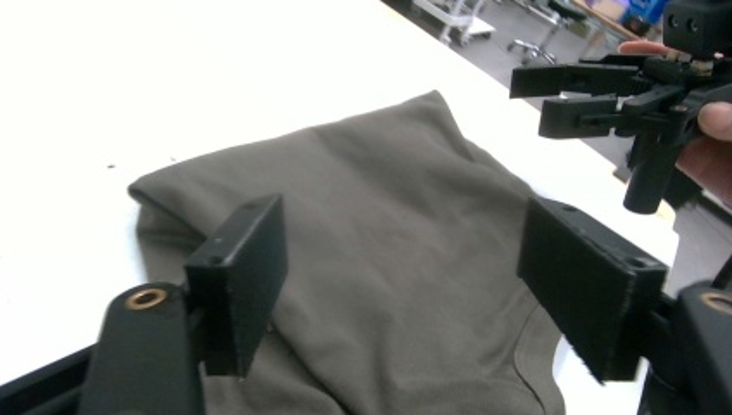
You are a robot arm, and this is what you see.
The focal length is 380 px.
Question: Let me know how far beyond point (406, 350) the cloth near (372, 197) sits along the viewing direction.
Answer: 0.066m

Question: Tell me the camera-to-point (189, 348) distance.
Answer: 0.055m

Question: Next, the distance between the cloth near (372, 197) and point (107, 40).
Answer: 0.240m

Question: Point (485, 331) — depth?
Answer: 0.218m

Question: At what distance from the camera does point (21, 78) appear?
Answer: 0.231m

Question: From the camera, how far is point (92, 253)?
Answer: 0.173m

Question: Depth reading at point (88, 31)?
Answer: 0.287m

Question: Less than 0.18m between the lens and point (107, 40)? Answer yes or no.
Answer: no

